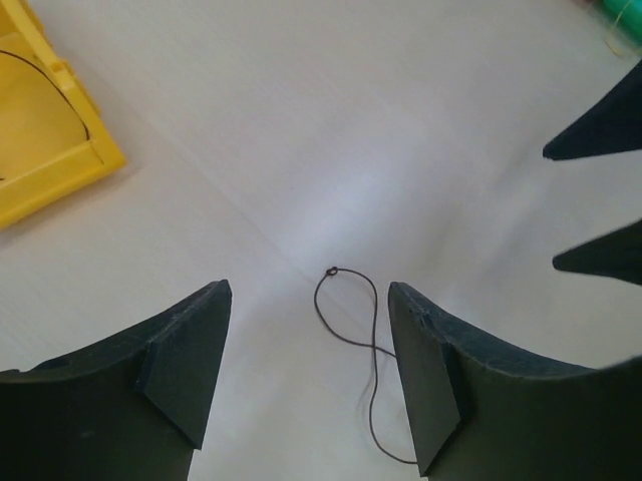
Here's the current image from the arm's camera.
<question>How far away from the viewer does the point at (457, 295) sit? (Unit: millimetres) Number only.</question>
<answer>355</answer>
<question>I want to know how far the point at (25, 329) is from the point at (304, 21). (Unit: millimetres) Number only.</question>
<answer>368</answer>
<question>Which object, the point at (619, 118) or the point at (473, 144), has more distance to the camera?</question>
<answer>point at (473, 144)</answer>
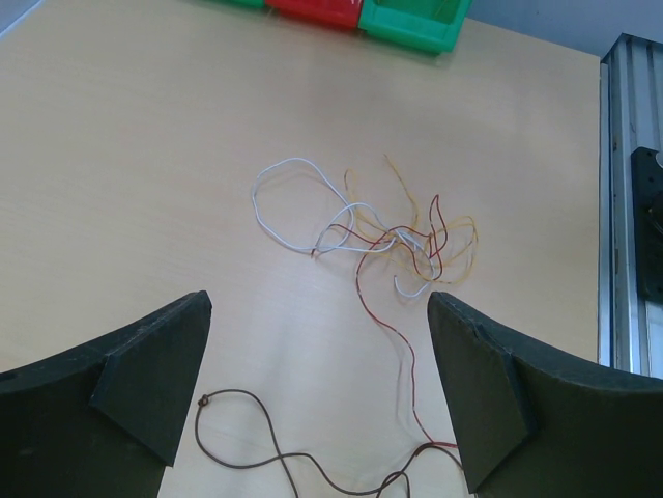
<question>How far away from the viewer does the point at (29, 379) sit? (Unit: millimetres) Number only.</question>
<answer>72</answer>
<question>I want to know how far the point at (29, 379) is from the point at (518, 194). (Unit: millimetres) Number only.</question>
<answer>449</answer>
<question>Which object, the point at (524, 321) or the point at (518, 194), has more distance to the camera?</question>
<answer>point at (518, 194)</answer>
